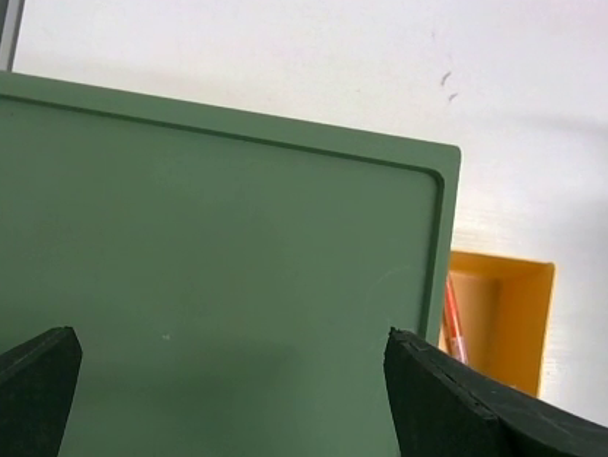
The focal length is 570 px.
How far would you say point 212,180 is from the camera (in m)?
0.221

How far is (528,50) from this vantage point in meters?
0.498

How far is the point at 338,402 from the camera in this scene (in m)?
0.209

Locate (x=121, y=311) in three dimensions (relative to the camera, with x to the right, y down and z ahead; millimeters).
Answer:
(-68, 31, 207)

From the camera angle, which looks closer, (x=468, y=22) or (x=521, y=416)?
(x=521, y=416)

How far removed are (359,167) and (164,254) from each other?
0.083 metres

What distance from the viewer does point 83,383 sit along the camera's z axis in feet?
0.655

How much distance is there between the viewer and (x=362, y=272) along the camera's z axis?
0.722 ft

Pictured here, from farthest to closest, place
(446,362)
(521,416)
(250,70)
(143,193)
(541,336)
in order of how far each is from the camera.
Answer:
(250,70) > (541,336) > (143,193) > (446,362) > (521,416)

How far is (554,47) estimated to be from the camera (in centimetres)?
50.1

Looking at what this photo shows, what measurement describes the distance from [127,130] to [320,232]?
0.085 metres

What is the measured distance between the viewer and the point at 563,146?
0.483 metres

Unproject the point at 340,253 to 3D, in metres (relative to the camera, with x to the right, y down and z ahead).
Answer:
(0.013, 0.010, 0.221)

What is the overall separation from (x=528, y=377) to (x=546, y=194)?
0.157 metres

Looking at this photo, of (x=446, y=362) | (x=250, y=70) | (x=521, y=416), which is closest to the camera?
(x=521, y=416)

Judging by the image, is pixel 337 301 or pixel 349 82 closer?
pixel 337 301

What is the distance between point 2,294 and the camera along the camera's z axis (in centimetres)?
20.2

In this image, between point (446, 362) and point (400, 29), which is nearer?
point (446, 362)

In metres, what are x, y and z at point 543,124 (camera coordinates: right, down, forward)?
(0.192, -0.083, 0.486)

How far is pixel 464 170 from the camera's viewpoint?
47.0 cm

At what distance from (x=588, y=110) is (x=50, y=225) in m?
0.442

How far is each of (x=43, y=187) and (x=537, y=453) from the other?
195 millimetres

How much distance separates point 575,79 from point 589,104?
2.4 centimetres
